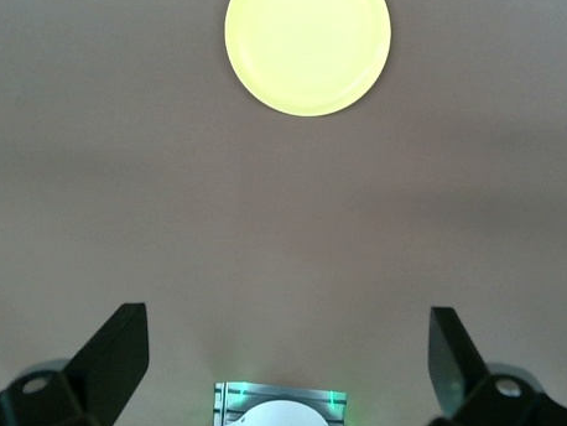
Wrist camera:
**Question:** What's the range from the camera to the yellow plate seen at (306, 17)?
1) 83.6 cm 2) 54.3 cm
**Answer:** 2

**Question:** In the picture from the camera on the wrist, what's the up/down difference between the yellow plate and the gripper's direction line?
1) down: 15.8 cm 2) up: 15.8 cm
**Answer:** 2

